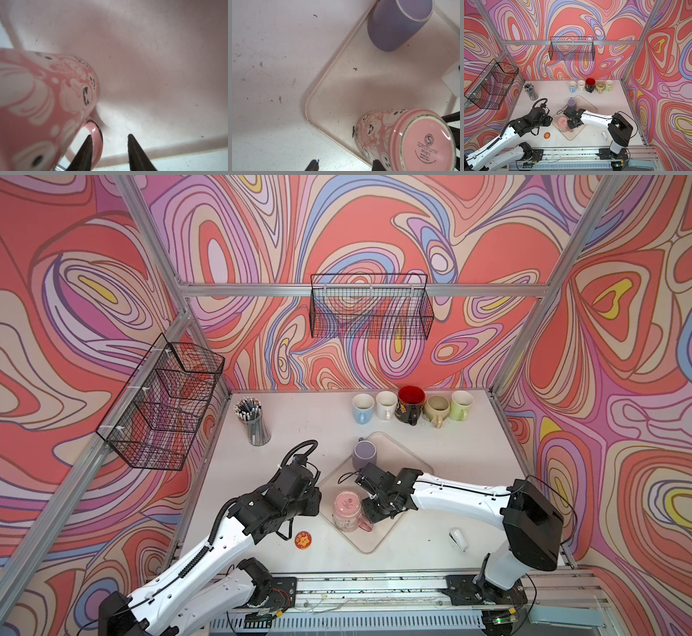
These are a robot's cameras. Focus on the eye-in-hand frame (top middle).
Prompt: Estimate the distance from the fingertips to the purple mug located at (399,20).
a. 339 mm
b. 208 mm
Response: b

